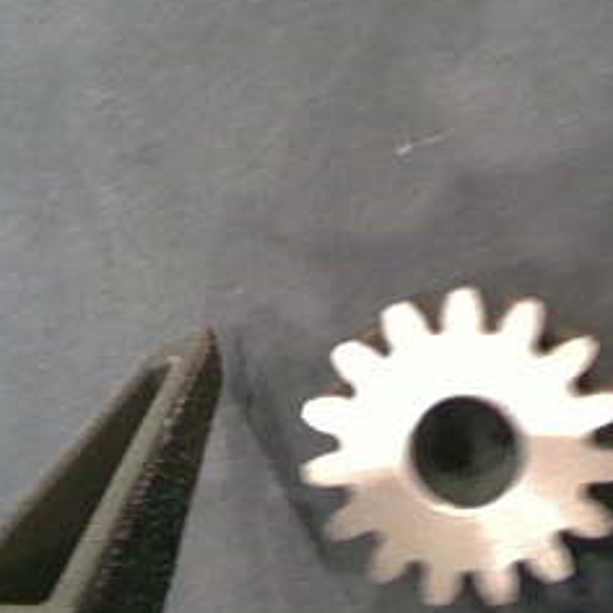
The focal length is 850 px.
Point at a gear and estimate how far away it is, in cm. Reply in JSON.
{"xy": [471, 461], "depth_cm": 12.9}
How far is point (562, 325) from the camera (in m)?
0.13
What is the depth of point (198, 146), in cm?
12.9
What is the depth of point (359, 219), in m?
0.13
